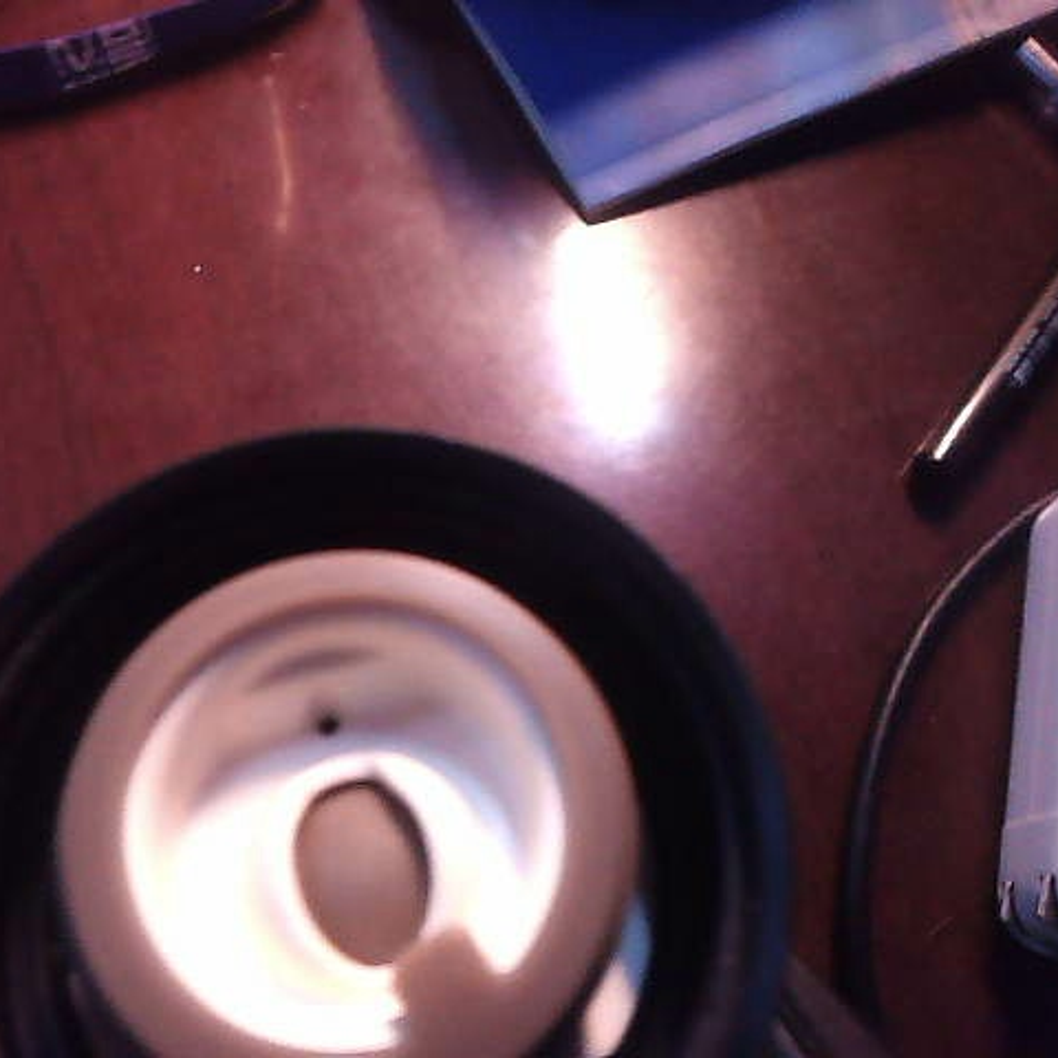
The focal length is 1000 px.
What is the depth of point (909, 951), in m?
0.162
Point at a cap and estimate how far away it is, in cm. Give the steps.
Pixel: (342, 796)
Endpoints: (62, 804), (633, 804)
Span in the image = 633 - 62 = 571 px
True span: about 4.0 cm
Distance from the camera = focal length * true span / span in the image = 1000 * 4.0 / 571 = 7.0 cm
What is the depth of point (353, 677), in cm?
7.7
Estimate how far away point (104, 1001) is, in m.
0.064
